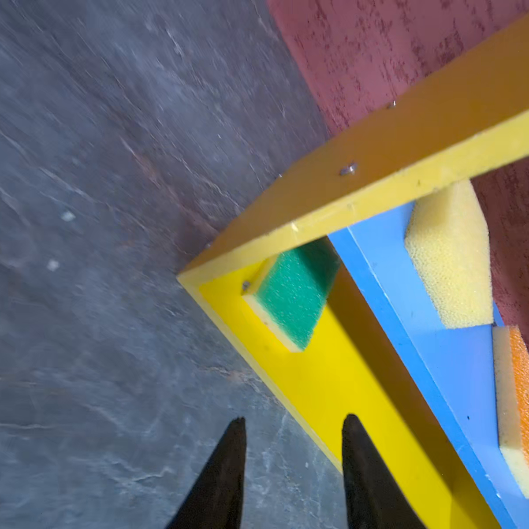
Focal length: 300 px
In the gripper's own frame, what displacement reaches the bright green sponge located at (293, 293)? left 0.1 centimeters, then down 5.3 centimeters, then forward 15.9 centimeters
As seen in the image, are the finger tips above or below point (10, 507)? above
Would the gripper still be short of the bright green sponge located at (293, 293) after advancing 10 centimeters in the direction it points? yes
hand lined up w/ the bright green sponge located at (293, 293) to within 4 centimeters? no
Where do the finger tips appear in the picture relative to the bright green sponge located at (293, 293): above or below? below
